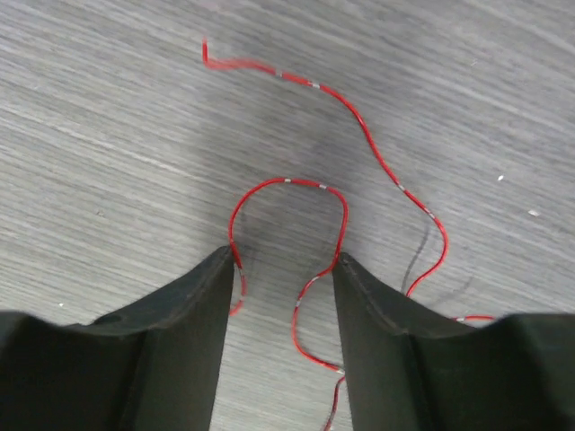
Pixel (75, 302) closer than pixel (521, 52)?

no

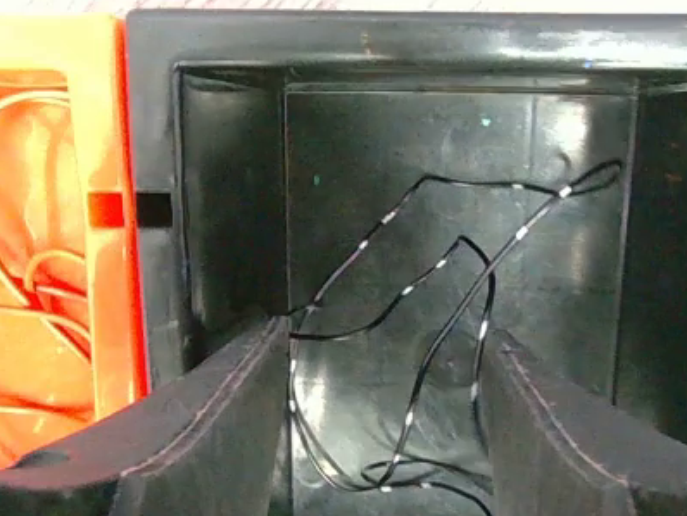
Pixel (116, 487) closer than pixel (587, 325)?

yes

